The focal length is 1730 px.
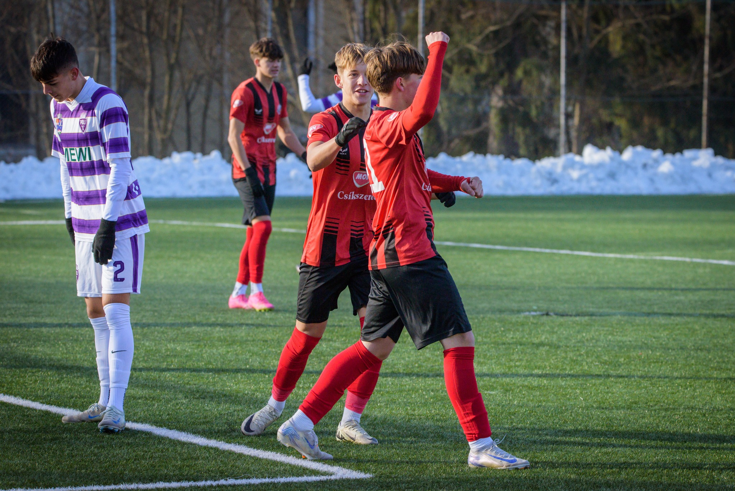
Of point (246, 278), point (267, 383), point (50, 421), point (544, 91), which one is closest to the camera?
point (50, 421)

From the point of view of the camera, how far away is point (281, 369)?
27.7ft

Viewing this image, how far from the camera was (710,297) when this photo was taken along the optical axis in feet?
54.1

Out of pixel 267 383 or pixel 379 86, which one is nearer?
pixel 379 86

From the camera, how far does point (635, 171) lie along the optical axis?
52375 mm

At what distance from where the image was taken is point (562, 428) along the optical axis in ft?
28.2

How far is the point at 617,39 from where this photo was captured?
221ft

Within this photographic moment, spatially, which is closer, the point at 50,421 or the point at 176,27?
the point at 50,421

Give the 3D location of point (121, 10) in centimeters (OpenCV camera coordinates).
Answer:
(-795, -757, 5581)

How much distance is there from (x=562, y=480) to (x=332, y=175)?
2103 mm

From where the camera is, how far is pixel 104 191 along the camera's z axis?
8.54 m

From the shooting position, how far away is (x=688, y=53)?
222 feet

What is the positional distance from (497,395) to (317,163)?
102 inches

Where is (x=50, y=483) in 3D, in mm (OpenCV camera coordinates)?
(-1253, 938, 6816)

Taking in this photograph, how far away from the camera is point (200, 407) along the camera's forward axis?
9.16 metres

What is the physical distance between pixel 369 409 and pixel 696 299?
777cm

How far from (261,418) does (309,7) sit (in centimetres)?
5204

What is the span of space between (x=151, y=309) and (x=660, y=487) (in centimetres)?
873

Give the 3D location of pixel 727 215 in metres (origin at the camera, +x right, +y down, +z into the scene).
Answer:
(7.21, -0.60, 34.59)

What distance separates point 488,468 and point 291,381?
4.83 ft

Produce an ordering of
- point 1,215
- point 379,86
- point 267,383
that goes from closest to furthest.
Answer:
point 379,86 < point 267,383 < point 1,215

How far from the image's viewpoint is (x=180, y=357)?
11523 mm
